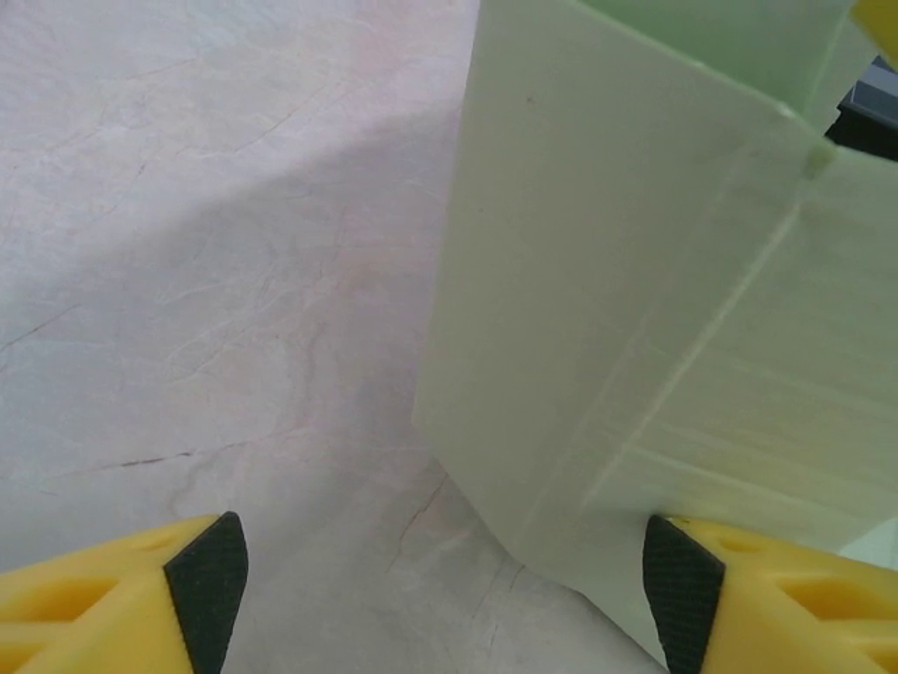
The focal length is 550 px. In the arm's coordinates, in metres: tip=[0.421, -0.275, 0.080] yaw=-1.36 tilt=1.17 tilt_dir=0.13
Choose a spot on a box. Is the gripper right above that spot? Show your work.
Box: at (660, 281)
Going straight down, the gripper lands at: (399, 631)
Error right in the picture: about 0.018 m
Error up in the picture: about 0.018 m
Picture right, in the arm's axes = (cos(yaw), sin(yaw)) = (cos(-1.36), sin(-1.36)) = (0.209, -0.978)
Picture up, in the arm's axes = (-sin(yaw), cos(yaw)) = (0.978, 0.209)
Move = error right * picture right + error up * picture up = 0.018 * (0.209, -0.978) + 0.018 * (0.978, 0.209) = (0.021, -0.014) m
Target = tip + move = (0.421, -0.275) + (0.021, -0.014) = (0.442, -0.289) m
Distance to move = sqrt(0.021^2 + (-0.014)^2) = 0.025 m
Lined up (within 0.02 m)? 0.025 >= 0.02, so no
